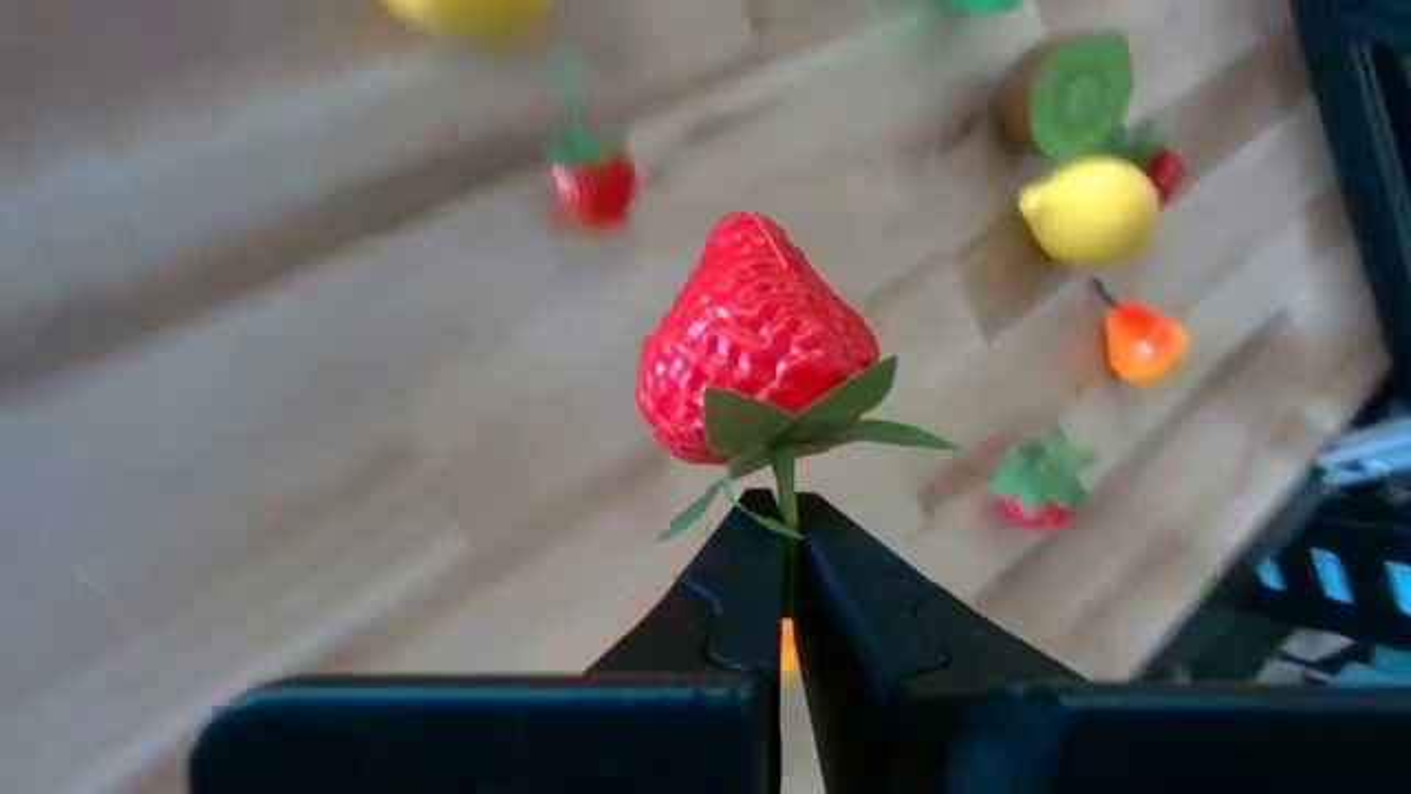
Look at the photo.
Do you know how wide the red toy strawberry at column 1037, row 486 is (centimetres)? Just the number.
3.0
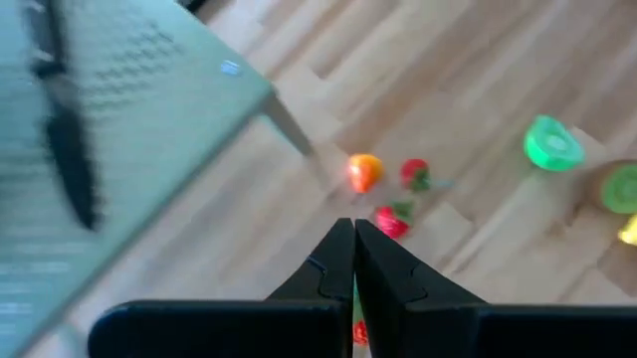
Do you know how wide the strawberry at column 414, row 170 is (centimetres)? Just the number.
2.6
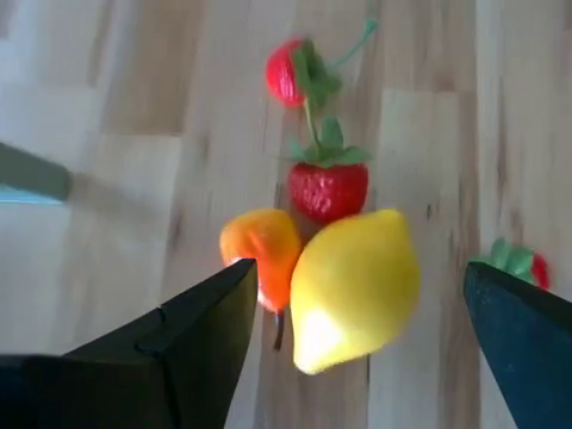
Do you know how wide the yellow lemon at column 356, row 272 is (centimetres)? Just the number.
4.5
